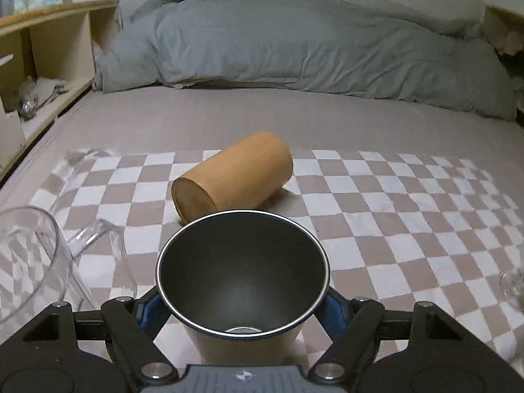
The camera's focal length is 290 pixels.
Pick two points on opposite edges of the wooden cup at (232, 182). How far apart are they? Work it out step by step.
True size ≈ 13.4 cm
Edges: (178, 214), (288, 150)
Apparent size = sqrt((288 - 178)^2 + (214 - 150)^2) = 127 px
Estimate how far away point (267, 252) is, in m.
0.162
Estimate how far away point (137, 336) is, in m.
0.075
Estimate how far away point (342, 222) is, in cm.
31.4
